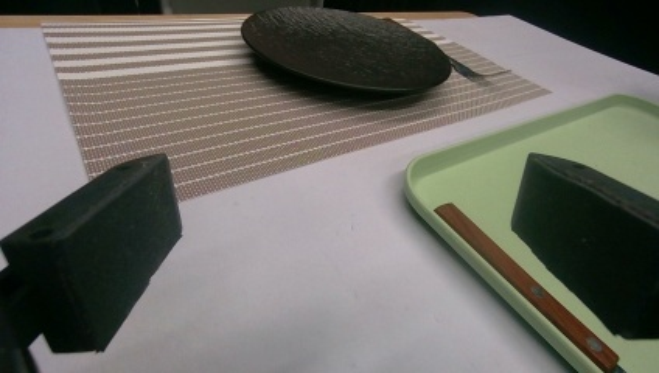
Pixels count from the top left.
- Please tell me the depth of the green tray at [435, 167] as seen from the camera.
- about 22.9 cm
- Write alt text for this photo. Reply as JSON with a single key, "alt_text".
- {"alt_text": "An open gripper above a white table with a dark plate on a striped placemat and a wooden-handled utensil on a light green tray"}
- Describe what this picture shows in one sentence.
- Two black gripper jaws reach over a white table set with a dark round plate on a striped placemat and a green tray holding a utensil with a wooden handle.
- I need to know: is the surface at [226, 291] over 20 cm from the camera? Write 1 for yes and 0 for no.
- 0
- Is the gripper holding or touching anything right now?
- No, the gripper's jaws are open and nothing is held between them.
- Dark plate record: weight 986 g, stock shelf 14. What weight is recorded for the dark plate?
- The recorded weight of the dark plate is 986 g.
